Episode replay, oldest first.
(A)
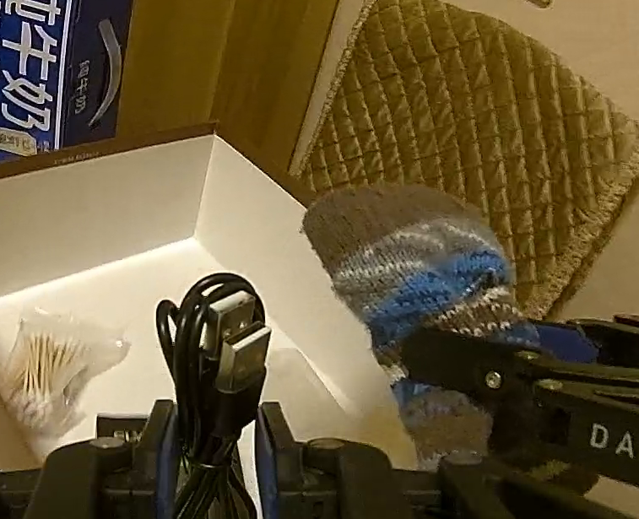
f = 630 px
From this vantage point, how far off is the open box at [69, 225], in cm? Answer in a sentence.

Measured from the camera, the open box at [69, 225] is 42.0 centimeters away.

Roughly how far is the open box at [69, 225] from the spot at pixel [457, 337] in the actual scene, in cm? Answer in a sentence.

Between the open box at [69, 225] and the spot at pixel [457, 337], the distance is 31.0 centimeters.

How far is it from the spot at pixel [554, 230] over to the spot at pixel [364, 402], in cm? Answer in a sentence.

The spot at pixel [554, 230] and the spot at pixel [364, 402] are 36.0 centimeters apart.

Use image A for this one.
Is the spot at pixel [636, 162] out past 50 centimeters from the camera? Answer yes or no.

Yes.

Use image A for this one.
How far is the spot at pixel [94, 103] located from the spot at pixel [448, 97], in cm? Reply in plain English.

Straight-line distance, the spot at pixel [94, 103] to the spot at pixel [448, 97]: 43.4 centimeters.

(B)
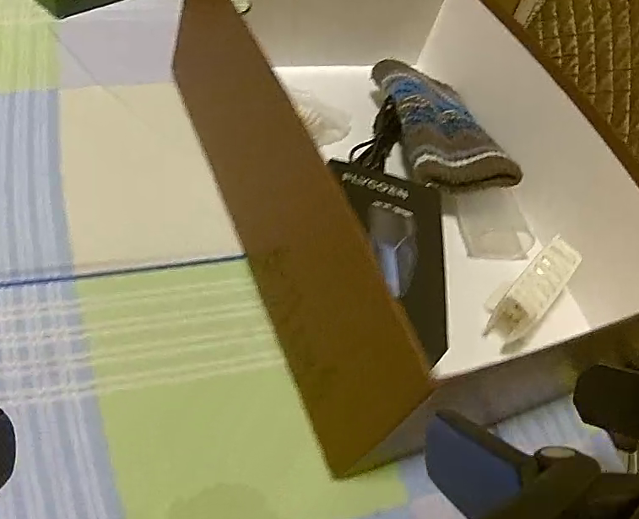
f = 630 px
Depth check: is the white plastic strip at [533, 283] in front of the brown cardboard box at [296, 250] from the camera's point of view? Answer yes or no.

No.

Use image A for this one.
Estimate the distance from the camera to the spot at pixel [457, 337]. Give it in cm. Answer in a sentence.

The distance between the lens and the spot at pixel [457, 337] is 21.0 centimeters.

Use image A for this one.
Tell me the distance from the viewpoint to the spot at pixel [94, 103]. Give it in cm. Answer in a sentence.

In camera coordinates, the spot at pixel [94, 103] has a depth of 48.9 centimeters.

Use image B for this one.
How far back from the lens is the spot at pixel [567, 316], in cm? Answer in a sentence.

The spot at pixel [567, 316] has a depth from the camera of 43.8 centimeters.

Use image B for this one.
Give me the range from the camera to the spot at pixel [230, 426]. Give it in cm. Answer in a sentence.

The estimated depth of the spot at pixel [230, 426] from the camera is 31.8 centimeters.

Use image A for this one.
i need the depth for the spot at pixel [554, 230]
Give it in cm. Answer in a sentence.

Relative to the camera, the spot at pixel [554, 230] sits at a depth of 67.4 centimeters.

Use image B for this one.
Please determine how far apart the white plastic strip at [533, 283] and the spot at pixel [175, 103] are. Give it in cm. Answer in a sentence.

The spot at pixel [175, 103] lies at a distance from the white plastic strip at [533, 283] of about 28.6 centimeters.

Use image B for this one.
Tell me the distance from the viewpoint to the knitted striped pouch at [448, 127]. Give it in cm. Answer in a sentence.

The depth of the knitted striped pouch at [448, 127] is 47.3 centimeters.

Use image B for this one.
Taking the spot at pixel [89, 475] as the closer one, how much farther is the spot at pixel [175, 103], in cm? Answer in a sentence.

Along the optical axis, the spot at pixel [175, 103] is offset behind the spot at pixel [89, 475] by 17.9 centimeters.

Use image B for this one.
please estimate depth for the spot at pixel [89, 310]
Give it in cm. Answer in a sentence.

The depth of the spot at pixel [89, 310] is 33.2 centimeters.

